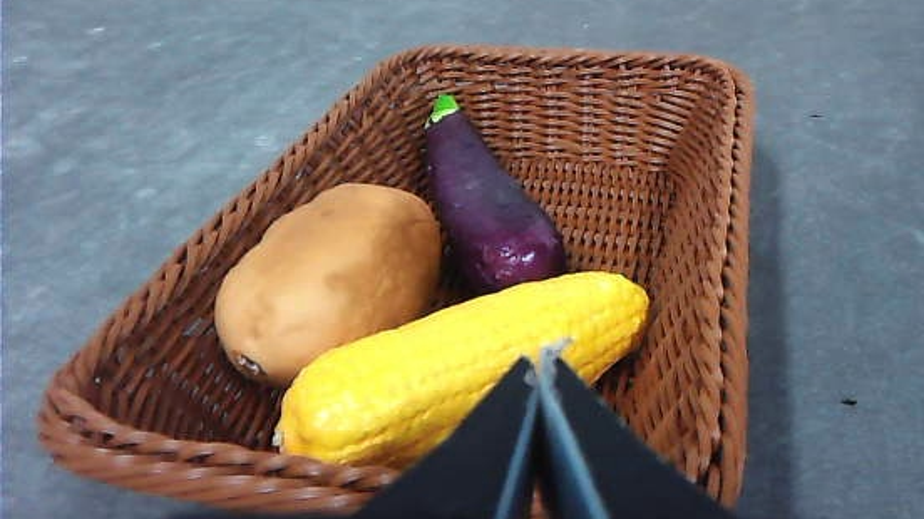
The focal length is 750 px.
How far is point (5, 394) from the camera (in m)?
0.29
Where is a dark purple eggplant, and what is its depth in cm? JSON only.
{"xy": [484, 216], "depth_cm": 29.3}
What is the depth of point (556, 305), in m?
0.26
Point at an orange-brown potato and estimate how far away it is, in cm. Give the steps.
Pixel: (325, 277)
Edge pixels: (216, 333), (435, 221)
Size in pixels = √((435 − 216)² + (333 − 221)²) = 246 px
True size ≈ 8.3 cm
Depth = focal length × true size ÷ size in pixels = 750 × 8.3 ÷ 246 = 25.3 cm
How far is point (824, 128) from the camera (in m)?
0.46
